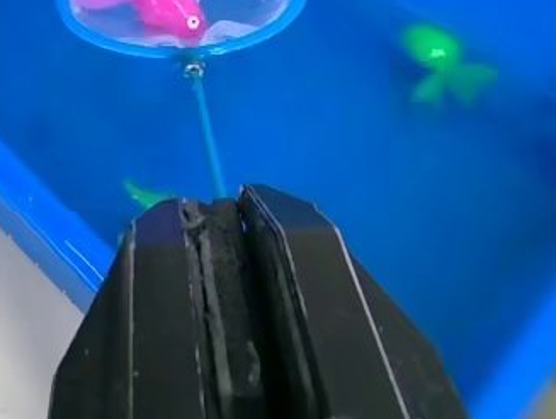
distance camera the surface at (415, 338)
I need it in cm.
6.6
More than 10 cm between the camera and the surface at (2, 365)?
yes
what's the real distance the surface at (415, 338) to the surface at (181, 5)
I need it in cm.
16.5
Farther one, the surface at (181, 314) or the surface at (181, 5)?
surface at (181, 5)
I need to know which of the surface at (181, 203) and the surface at (119, 4) is farther from the camera.
surface at (119, 4)
What's the camera depth reading for the surface at (140, 266)? I need it in cm.
6.8
